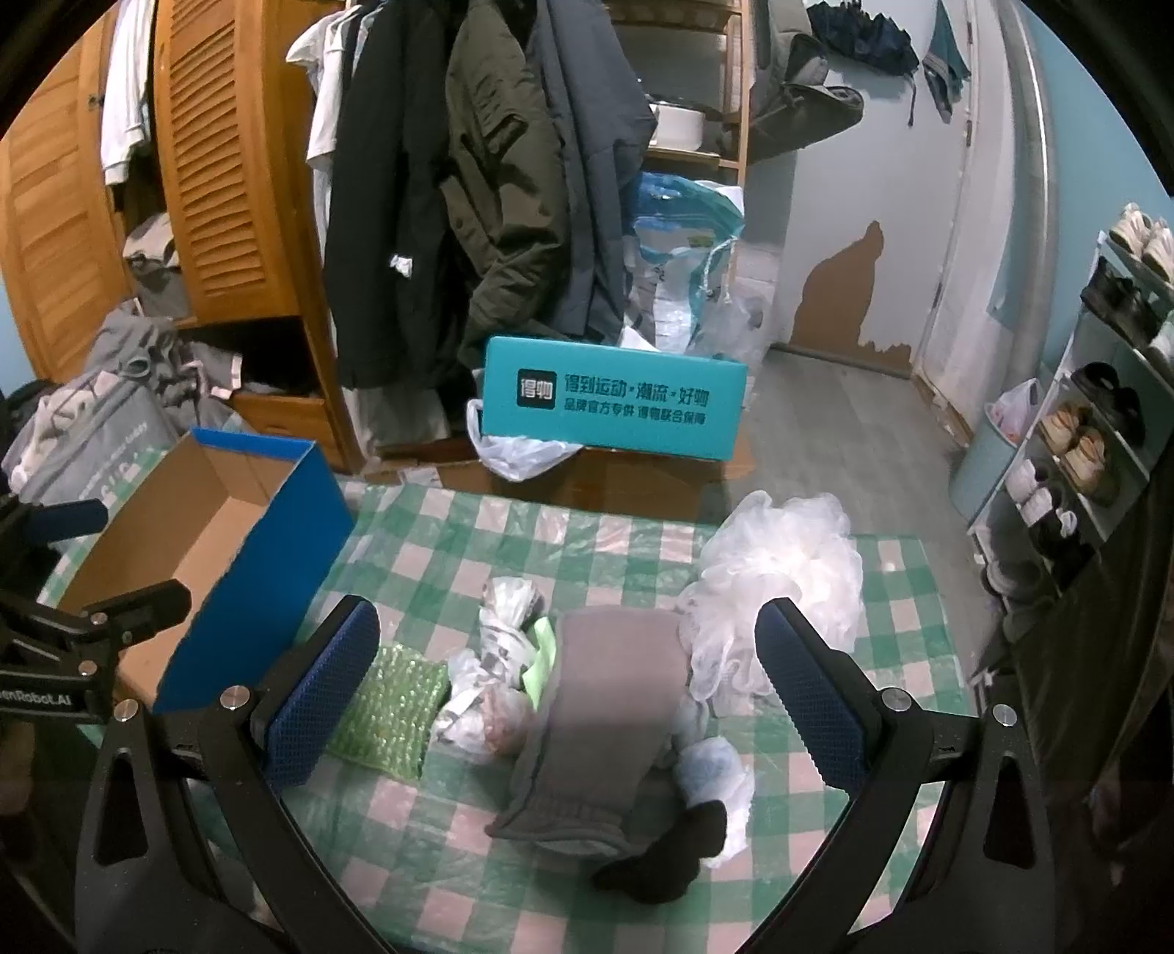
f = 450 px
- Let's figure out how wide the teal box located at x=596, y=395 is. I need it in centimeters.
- 13.1 cm.
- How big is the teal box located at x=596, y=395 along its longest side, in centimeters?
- 34.1 cm.
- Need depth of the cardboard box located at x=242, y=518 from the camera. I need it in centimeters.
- 43.6 cm.
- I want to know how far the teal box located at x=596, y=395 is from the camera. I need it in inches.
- 22.5 in.
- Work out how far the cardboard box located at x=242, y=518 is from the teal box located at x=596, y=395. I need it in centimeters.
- 47.1 cm.
